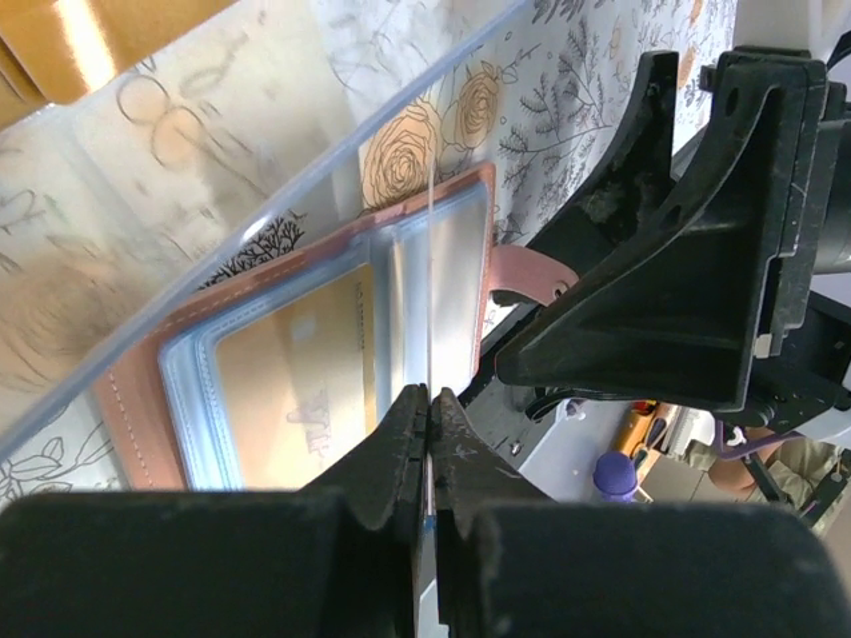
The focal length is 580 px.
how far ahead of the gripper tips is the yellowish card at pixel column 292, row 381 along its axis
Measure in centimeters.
Around 1.5 centimeters forward.

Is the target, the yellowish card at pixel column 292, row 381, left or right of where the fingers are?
The yellowish card at pixel column 292, row 381? left.

